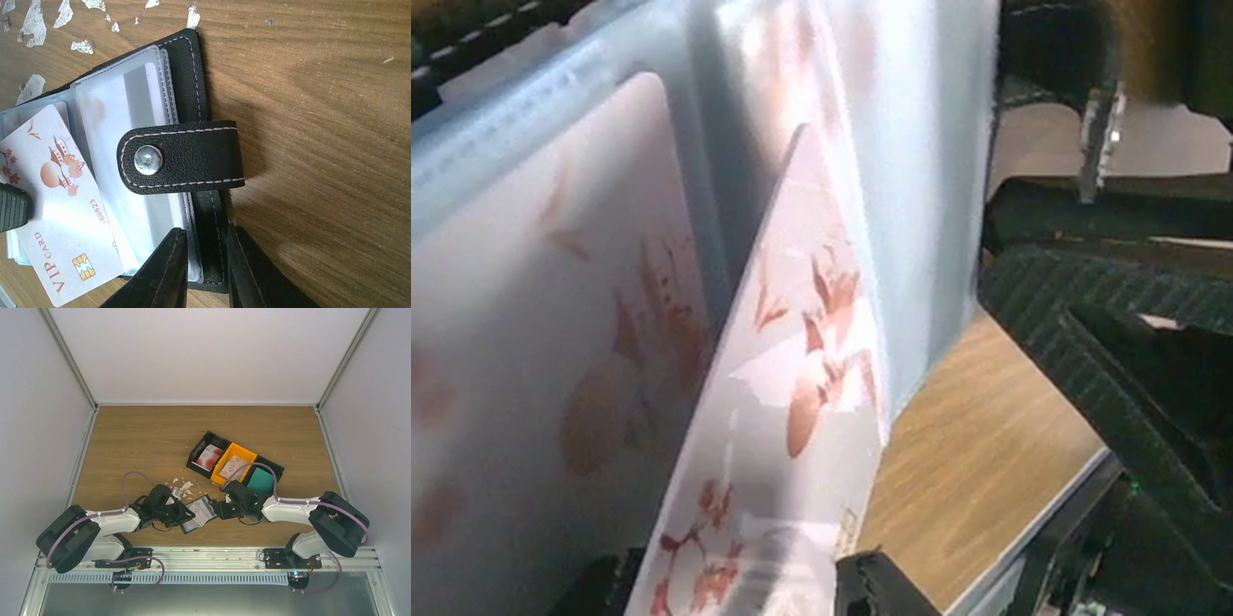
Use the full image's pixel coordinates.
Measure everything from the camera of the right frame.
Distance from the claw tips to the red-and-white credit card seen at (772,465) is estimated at 0.6 in.
